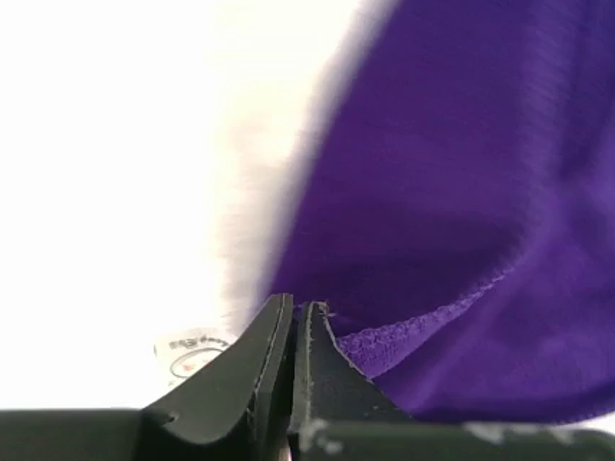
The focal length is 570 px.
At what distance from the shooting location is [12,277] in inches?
8.09

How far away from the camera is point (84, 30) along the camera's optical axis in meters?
0.175

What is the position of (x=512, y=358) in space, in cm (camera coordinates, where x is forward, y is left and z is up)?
(25.0, -9.2, -5.7)

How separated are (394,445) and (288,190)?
17.8 cm

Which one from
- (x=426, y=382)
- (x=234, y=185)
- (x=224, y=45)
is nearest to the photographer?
(x=224, y=45)

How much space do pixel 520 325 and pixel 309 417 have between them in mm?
191

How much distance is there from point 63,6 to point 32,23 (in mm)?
11

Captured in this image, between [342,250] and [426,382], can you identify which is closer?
[342,250]

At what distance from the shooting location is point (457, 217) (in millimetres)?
207

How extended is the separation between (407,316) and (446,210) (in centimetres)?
4.7

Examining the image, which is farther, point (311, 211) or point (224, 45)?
point (311, 211)

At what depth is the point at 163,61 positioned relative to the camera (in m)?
0.182

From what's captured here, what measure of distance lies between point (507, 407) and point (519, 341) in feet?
0.139

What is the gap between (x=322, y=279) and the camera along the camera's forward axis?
21.4 cm

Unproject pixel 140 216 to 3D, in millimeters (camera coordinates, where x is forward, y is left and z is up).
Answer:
(203, 60, 5)

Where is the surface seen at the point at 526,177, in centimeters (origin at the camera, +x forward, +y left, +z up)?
(20.3, -7.9, 1.9)

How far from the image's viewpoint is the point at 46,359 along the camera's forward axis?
0.222 metres

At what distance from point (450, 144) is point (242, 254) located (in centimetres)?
8.6

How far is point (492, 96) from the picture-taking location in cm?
19.0

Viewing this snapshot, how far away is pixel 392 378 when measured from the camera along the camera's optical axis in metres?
0.237

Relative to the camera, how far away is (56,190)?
19.5 cm

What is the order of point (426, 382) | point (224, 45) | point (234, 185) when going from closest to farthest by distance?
point (224, 45) < point (234, 185) < point (426, 382)
